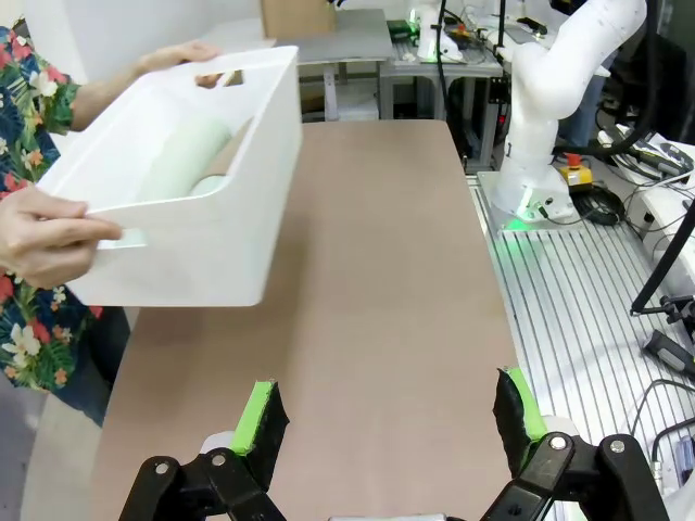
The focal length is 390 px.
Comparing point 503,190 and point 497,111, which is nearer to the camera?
point 503,190

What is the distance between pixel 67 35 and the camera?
4.154ft

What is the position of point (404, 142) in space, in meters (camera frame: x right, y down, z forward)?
(0.127, -0.301, 0.907)

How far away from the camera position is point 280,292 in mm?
623

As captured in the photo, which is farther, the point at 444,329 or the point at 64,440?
the point at 64,440

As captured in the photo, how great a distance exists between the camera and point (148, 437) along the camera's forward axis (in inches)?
18.14

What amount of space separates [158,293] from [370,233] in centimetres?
41.0

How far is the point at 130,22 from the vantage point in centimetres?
168.9

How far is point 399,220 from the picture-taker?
0.719 meters

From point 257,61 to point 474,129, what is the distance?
7.067ft

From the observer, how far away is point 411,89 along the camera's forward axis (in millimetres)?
2707

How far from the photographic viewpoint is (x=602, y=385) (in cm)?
60.8

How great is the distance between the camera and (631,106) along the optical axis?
7.148 ft

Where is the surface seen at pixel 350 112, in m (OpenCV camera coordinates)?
(-0.007, -0.816, 1.953)

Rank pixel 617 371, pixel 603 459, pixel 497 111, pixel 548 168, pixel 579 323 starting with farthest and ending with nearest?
pixel 497 111, pixel 548 168, pixel 579 323, pixel 617 371, pixel 603 459

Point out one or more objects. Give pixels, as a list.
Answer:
- mint cup [182, 162]
- basket [212, 244]

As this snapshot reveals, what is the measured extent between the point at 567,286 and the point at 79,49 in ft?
7.088

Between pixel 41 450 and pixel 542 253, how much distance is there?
208.6 cm
